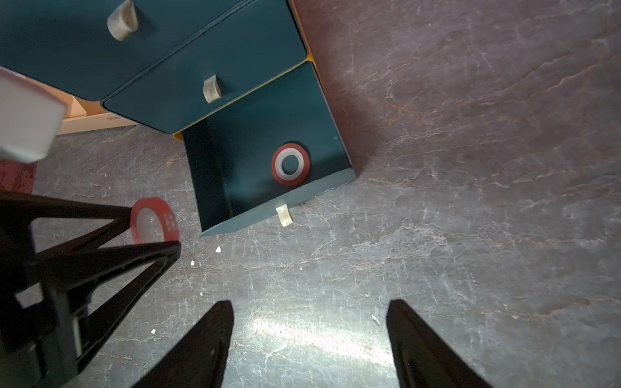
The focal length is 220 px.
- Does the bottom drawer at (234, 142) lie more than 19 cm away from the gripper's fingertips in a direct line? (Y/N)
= Y.
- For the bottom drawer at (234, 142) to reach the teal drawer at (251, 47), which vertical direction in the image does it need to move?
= up
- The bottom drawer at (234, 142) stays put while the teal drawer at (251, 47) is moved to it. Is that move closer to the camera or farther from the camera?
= farther
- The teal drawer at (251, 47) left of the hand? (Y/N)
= Y.
